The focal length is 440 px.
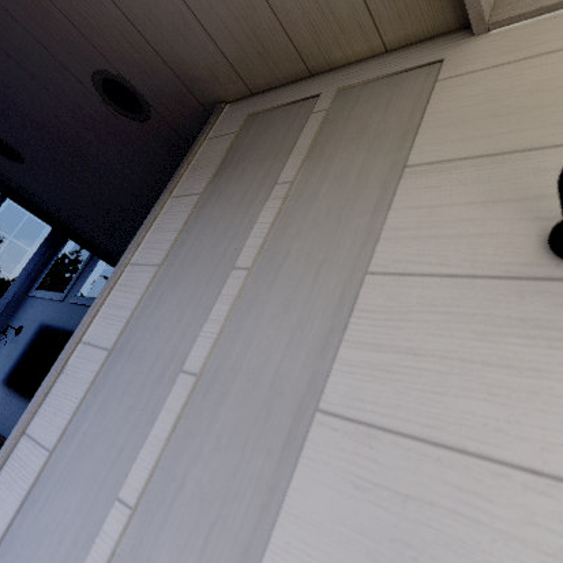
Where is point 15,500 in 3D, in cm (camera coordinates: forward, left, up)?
(87, 51, -42)

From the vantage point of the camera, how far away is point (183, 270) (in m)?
0.99

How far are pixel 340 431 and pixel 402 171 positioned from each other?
1.50ft

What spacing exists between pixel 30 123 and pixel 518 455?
2251 mm

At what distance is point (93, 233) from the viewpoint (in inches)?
121

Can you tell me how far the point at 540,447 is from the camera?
0.42m

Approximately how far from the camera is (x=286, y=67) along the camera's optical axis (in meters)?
1.15

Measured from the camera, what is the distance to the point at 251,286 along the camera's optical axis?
82cm

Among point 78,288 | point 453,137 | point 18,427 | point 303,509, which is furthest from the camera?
point 78,288

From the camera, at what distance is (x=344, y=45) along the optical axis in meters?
1.02

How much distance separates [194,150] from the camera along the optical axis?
128cm

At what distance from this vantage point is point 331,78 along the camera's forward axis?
1073 mm

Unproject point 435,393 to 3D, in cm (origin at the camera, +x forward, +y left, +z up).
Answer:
(51, -18, -13)

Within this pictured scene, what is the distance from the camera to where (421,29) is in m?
0.91

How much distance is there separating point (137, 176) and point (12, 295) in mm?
5441

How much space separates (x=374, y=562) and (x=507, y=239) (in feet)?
1.37

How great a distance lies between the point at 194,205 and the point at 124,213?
5.06 feet

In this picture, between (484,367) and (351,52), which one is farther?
(351,52)

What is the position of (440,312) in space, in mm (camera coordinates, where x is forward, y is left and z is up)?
(559, -210, -41)

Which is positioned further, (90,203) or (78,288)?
(78,288)

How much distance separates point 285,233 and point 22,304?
265 inches

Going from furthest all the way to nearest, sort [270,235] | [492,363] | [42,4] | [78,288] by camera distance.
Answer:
[78,288]
[42,4]
[270,235]
[492,363]

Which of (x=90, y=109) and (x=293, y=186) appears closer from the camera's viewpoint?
(x=293, y=186)
